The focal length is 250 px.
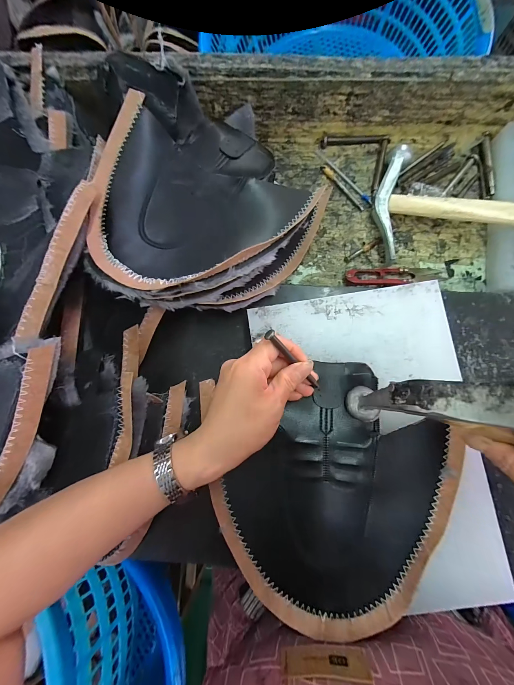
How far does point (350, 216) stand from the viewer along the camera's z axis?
33.1 centimetres

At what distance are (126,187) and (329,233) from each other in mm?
243

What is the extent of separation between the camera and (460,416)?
0.453ft

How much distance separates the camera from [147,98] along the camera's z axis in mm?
287

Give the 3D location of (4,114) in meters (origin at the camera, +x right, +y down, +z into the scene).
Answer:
(-0.249, -0.224, 0.251)

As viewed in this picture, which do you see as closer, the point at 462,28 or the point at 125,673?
the point at 125,673

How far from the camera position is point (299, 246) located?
12.43 inches

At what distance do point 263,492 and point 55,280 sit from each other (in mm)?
263

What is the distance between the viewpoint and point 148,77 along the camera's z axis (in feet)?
0.902

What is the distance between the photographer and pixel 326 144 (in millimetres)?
343

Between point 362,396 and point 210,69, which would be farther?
point 210,69

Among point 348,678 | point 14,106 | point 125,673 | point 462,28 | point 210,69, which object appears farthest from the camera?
point 462,28

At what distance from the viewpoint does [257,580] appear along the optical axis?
22.8 cm

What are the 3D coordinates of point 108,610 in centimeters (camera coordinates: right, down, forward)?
(-23.1, 41.6, 39.5)

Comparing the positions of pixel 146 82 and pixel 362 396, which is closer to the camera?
pixel 362 396

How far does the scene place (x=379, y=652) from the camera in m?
0.185

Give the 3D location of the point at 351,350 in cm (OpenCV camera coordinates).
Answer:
(9.6, 0.8, 25.9)

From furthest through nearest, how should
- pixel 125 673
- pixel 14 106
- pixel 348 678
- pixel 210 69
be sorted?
pixel 125 673
pixel 210 69
pixel 14 106
pixel 348 678

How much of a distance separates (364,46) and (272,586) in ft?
3.362

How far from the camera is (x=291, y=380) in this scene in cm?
21.2

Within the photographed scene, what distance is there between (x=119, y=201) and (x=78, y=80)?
16.7cm

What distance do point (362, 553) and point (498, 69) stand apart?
1.630 feet

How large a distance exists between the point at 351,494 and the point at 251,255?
245 mm
